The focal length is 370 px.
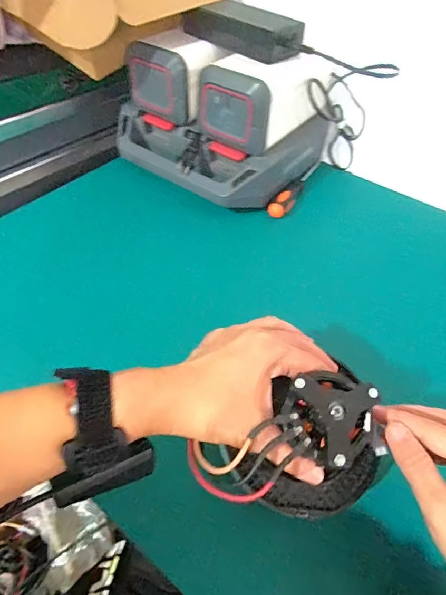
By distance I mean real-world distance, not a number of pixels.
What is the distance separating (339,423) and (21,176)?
2.011 feet

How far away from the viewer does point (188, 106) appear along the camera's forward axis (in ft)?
1.758

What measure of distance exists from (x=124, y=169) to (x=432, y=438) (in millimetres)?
534

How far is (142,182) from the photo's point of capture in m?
0.594

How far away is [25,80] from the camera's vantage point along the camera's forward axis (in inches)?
21.73

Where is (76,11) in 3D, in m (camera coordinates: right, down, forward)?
(-0.176, -0.343, 0.441)

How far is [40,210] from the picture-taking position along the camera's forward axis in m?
0.544

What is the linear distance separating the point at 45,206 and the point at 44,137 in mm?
137

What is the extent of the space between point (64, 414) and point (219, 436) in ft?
0.302

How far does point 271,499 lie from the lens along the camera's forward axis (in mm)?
269

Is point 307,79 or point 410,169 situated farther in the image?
point 410,169

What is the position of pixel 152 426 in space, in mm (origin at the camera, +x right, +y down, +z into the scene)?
(-43, 78, 223)

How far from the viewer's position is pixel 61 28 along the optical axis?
1.501 ft

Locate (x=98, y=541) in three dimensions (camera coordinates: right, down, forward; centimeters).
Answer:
(-19.1, 37.5, 56.4)

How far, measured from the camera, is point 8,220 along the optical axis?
0.522m

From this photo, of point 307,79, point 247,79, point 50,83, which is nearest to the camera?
point 247,79

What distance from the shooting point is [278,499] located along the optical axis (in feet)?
0.879

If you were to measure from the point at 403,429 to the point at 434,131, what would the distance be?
749mm

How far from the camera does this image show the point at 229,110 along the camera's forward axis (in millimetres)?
484

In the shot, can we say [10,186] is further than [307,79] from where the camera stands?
Yes

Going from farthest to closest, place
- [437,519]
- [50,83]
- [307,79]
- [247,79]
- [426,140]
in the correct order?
[426,140]
[50,83]
[307,79]
[247,79]
[437,519]

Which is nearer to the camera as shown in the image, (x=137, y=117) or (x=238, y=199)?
(x=238, y=199)

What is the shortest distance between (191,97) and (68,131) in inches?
9.34
